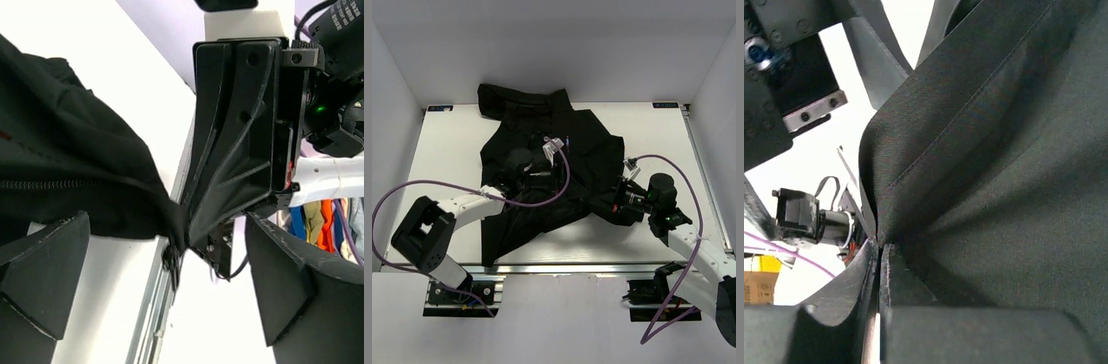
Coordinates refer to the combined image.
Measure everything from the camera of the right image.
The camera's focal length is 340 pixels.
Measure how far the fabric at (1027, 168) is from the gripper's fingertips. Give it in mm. Approx. 74 mm.
